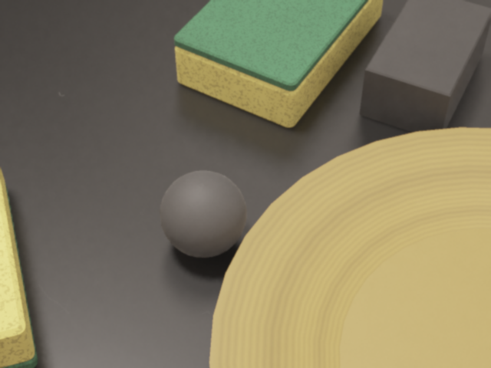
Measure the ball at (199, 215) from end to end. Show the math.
True span ≈ 3.8 cm
Edges: (164, 233), (241, 195)
Span in the image = √((241 − 164)² + (233 − 195)²) = 86 px
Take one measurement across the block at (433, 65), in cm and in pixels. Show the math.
True span ≈ 5.3 cm
Edges: (383, 41), (468, 82)
Span in the image = √((468 − 383)² + (82 − 41)²) = 94 px
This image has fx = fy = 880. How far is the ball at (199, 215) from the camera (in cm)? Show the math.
Depth = focal length × true span ÷ span in the image = 880 × 3.8 ÷ 86 = 38.9 cm
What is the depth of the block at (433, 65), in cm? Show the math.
Depth = focal length × true span ÷ span in the image = 880 × 5.3 ÷ 94 = 49.6 cm
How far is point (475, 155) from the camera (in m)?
0.436
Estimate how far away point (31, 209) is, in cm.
43.3
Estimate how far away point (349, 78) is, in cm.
49.5
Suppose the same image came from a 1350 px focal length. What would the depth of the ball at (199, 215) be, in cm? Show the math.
Depth = focal length × true span ÷ span in the image = 1350 × 3.8 ÷ 86 = 59.7 cm
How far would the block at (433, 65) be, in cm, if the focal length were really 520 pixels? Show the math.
Depth = focal length × true span ÷ span in the image = 520 × 5.3 ÷ 94 = 29.3 cm
